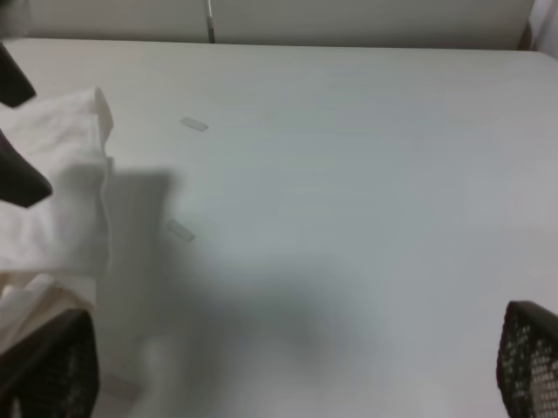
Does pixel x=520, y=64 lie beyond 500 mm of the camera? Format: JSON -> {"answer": true}
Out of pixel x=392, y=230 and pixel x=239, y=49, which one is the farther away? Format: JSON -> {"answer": "pixel x=239, y=49"}
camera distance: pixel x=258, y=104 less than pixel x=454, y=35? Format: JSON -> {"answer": true}
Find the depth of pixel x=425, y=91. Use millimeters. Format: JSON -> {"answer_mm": 609}
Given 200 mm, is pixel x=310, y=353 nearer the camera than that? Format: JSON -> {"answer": false}
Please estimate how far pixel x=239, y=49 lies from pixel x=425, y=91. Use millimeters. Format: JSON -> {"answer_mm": 233}
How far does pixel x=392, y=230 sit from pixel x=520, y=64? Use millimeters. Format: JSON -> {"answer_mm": 346}
